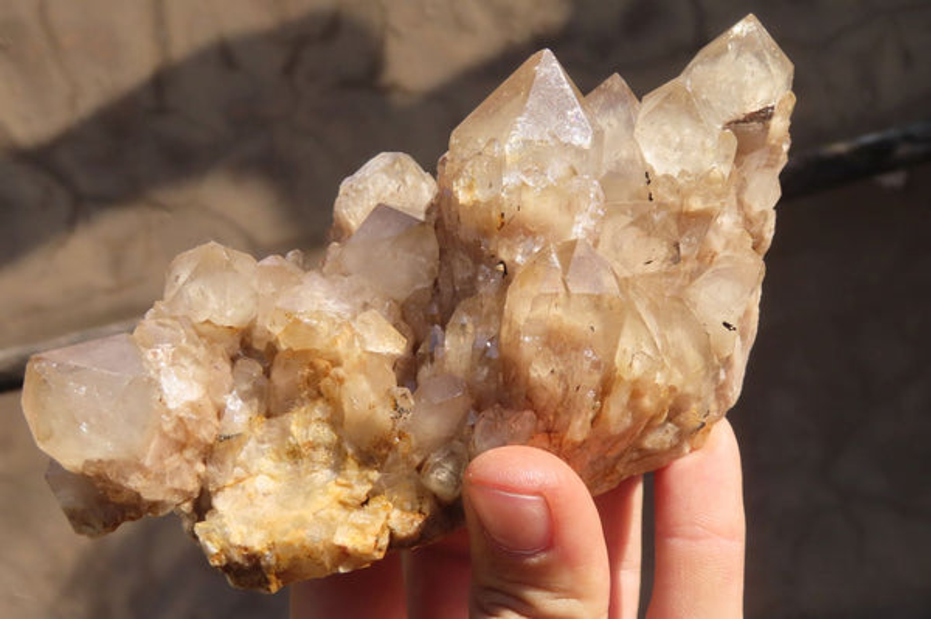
distance from camera to the translucent crystal at pixel [446, 326]?
22.5 centimetres.
